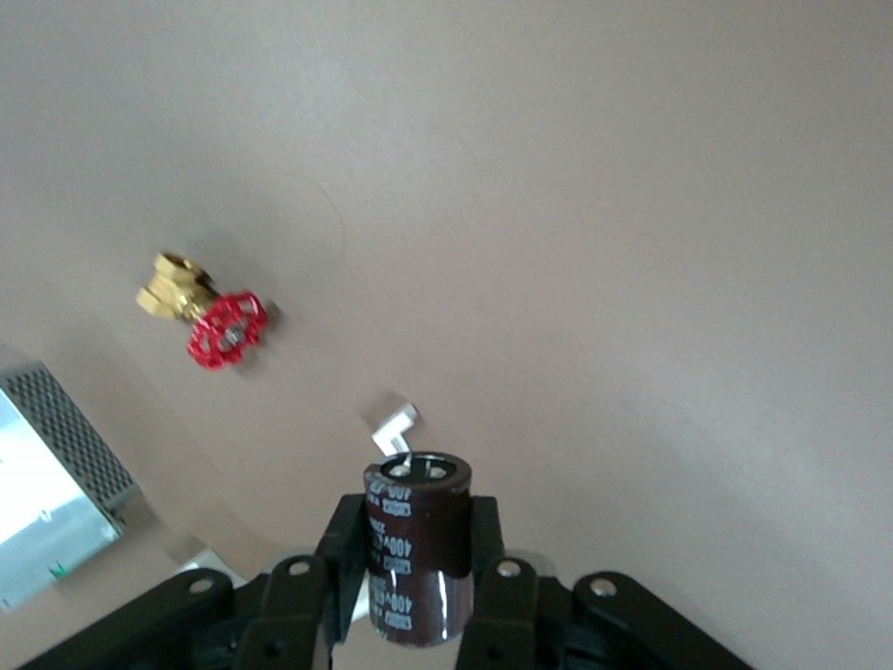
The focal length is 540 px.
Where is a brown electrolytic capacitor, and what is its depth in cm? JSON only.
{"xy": [420, 489], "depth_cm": 13.5}
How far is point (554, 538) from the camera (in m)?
0.36
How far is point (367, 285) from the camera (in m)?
0.34
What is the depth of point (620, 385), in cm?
34.0
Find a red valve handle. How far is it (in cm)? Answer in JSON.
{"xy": [230, 327], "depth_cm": 30.7}
